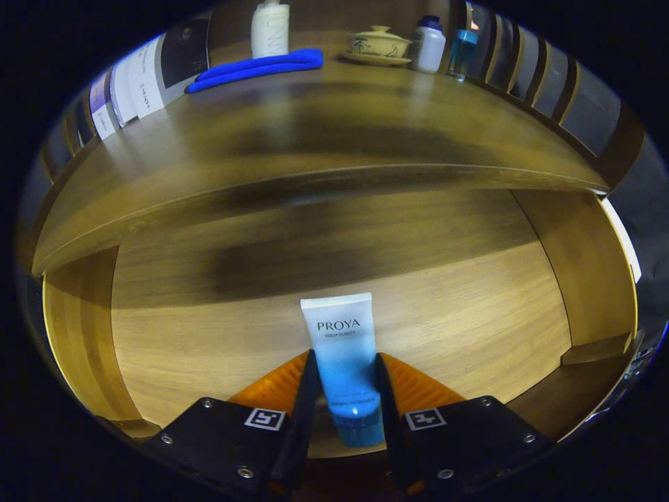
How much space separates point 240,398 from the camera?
77 mm

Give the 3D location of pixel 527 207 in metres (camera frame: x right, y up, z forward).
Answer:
(0.223, 0.062, 0.189)

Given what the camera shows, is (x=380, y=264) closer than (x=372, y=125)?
No

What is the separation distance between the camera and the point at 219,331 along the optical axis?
145 mm

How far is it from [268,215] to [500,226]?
225mm

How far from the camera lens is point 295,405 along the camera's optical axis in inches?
3.01

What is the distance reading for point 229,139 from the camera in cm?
8.6

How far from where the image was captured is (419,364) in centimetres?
13.8

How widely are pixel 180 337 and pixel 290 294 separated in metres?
0.105

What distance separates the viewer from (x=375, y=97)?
0.110 metres

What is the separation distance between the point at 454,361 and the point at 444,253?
102 millimetres

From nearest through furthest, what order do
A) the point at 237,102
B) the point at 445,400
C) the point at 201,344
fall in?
the point at 445,400 → the point at 237,102 → the point at 201,344

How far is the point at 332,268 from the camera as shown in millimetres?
168

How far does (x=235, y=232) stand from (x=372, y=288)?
0.122 metres

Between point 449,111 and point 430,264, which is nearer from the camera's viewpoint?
point 449,111

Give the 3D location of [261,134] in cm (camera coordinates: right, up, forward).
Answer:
(-3.3, 6.0, 8.6)

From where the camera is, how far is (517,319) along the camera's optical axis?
14.7cm

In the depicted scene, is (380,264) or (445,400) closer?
(445,400)

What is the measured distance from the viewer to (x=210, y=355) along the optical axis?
137 mm

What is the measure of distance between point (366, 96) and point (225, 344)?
8.52 inches

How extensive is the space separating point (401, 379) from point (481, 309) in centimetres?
10.6

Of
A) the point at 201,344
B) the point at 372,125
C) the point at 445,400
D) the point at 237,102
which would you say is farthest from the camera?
the point at 201,344

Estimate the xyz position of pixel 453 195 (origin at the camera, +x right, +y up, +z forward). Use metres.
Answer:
(0.118, 0.065, 0.201)
